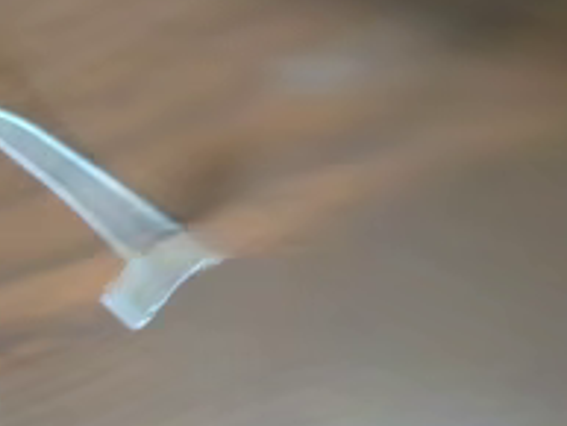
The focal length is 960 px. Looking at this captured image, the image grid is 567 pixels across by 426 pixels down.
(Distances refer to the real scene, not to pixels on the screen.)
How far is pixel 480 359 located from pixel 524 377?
0.012 metres

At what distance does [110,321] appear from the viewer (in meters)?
0.300

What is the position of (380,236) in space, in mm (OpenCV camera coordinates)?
(27, 7, 283)

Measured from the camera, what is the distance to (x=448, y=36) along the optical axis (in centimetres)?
28.4

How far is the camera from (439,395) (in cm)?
27.5

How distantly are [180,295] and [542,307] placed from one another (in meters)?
0.105

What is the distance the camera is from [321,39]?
0.960 feet

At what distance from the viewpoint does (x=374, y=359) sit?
280mm

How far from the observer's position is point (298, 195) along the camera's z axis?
290 mm

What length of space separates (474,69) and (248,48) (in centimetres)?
6.8

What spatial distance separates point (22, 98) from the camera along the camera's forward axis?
315 mm

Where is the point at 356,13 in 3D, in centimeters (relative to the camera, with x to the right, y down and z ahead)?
(2.1, -6.0, 29.1)

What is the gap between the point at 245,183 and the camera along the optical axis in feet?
0.964

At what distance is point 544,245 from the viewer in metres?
0.272

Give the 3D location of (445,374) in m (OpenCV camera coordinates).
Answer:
(0.045, 0.046, 0.275)
